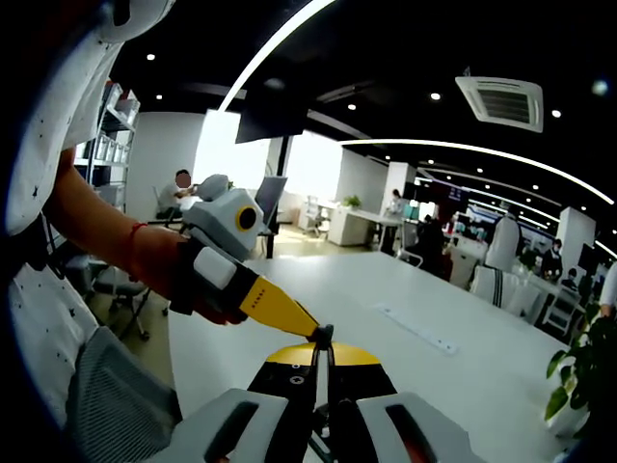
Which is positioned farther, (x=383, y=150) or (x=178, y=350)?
(x=383, y=150)

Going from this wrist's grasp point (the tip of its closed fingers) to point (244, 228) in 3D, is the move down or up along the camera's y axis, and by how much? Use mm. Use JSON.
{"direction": "up", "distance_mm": 82}

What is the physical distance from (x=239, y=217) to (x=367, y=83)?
3.589m

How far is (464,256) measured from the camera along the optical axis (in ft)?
7.685

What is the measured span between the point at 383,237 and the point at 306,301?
376.3 cm

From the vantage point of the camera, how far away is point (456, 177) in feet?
17.274

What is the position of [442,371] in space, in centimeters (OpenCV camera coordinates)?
(29.2, 29.1, 34.9)

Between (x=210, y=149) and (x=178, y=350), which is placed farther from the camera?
(x=210, y=149)

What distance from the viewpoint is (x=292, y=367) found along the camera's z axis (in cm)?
7.9

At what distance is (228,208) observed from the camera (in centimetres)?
17.8

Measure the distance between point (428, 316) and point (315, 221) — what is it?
428.9 cm

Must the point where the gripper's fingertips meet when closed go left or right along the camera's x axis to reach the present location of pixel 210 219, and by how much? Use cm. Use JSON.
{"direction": "left", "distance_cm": 10.0}

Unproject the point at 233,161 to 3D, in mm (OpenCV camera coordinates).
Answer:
(-1708, -1738, 3639)

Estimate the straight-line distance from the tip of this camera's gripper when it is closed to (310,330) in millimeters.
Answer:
17

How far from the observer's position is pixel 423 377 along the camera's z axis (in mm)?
337

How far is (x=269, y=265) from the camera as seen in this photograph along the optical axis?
0.786 meters

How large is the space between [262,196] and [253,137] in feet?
1.033

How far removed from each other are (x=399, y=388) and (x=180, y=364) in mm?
417

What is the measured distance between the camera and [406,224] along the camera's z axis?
7.864ft

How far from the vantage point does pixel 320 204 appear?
15.666 ft

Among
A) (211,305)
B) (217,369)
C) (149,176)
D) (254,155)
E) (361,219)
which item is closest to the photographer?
(211,305)

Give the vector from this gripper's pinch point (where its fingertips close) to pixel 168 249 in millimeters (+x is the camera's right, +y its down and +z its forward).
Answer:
(-148, -60, 33)

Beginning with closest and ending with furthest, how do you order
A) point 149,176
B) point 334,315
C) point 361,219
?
1. point 334,315
2. point 149,176
3. point 361,219

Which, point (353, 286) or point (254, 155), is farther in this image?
point (254, 155)

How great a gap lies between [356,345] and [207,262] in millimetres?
412

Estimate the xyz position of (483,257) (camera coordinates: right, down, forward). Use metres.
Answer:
(2.325, 0.134, 2.203)

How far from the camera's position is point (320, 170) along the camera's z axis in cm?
513.8
